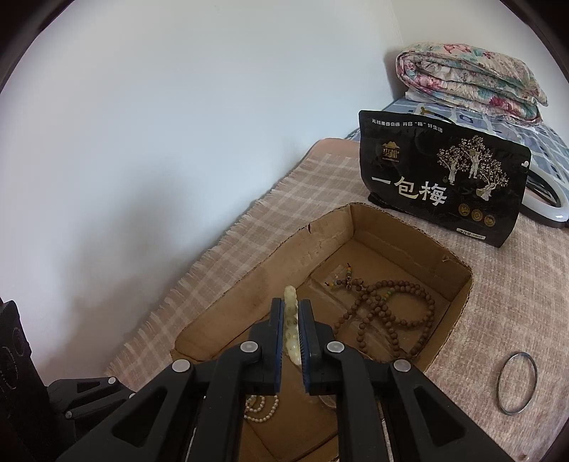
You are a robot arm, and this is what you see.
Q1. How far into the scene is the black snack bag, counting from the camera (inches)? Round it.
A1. 9 inches.

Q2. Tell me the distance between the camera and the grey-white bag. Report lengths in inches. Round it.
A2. Can't see any grey-white bag.

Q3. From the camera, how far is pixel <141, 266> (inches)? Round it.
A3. 12 inches.

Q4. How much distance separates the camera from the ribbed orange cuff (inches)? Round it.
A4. No ribbed orange cuff in view.

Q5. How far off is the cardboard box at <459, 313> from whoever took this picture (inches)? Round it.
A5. 5 inches.

